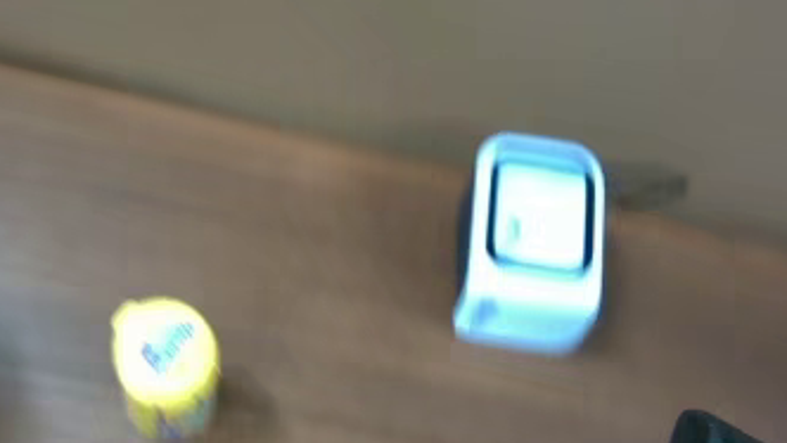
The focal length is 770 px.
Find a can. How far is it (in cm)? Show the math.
Location: (167, 356)
Opposite edges: (119, 377), (219, 357)
Apparent size = sqrt((219 - 119)**2 + (377 - 357)**2) = 102 px
True size ~ 5.5 cm
Depth = focal length * true size / apparent size = 770 * 5.5 / 102 = 41.5 cm
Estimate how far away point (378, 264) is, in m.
0.573
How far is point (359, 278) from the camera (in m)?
0.565
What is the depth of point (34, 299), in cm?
53.4
